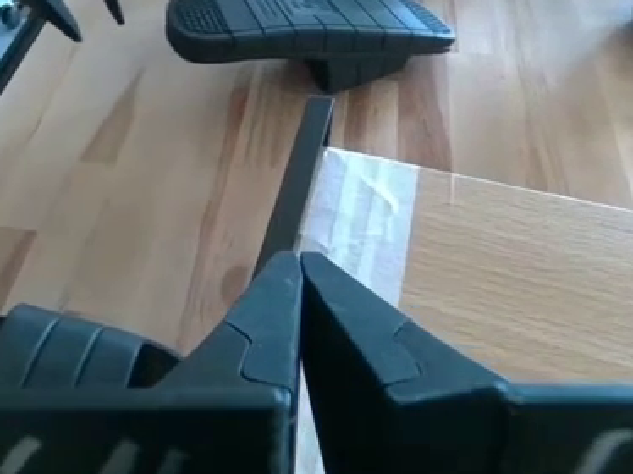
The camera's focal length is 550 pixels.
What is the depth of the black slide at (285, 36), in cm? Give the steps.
Physical size ≈ 23.4 cm
Edges: (166, 36), (454, 36)
Size in pixels = 454 - 166 = 288 px
Distance = focal length * physical size / size in pixels = 550 * 23.4 / 288 = 44.7 cm
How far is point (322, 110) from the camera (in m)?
0.234
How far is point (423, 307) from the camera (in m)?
0.214
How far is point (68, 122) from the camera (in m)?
0.482
